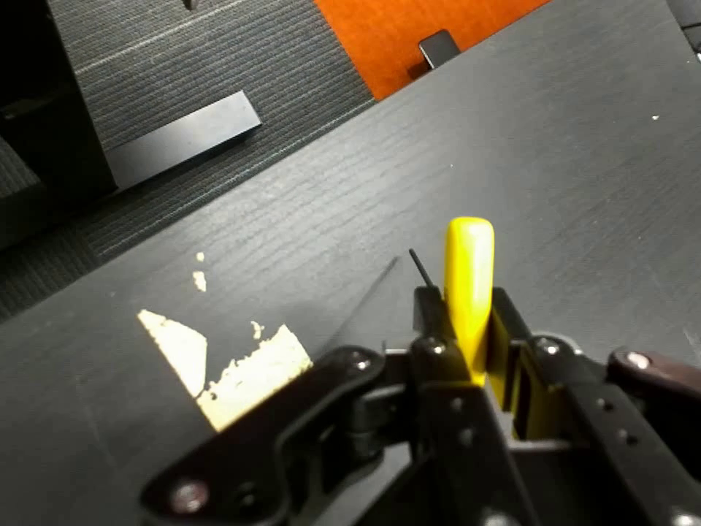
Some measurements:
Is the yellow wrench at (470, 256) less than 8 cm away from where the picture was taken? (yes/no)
no
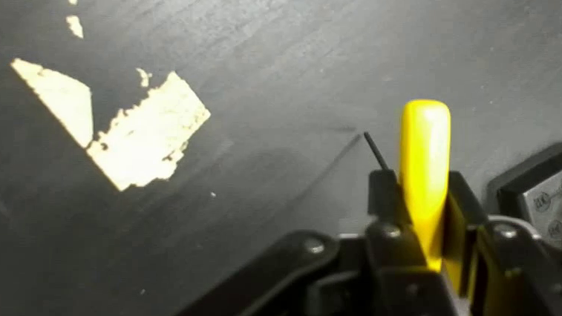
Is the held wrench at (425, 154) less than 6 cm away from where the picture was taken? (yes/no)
no
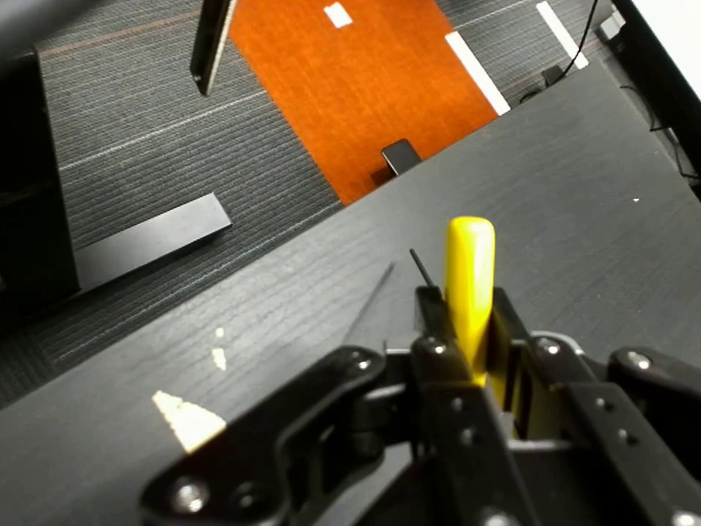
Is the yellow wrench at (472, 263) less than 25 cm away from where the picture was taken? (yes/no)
yes
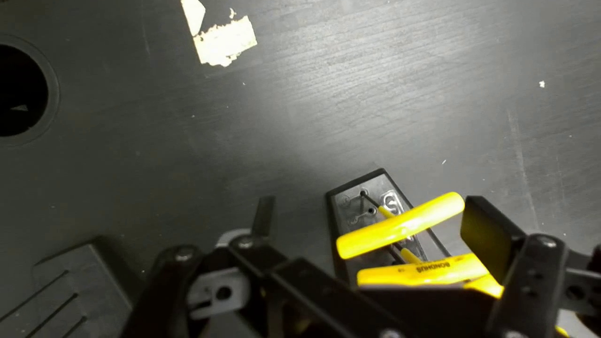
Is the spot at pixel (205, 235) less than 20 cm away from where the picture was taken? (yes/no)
no
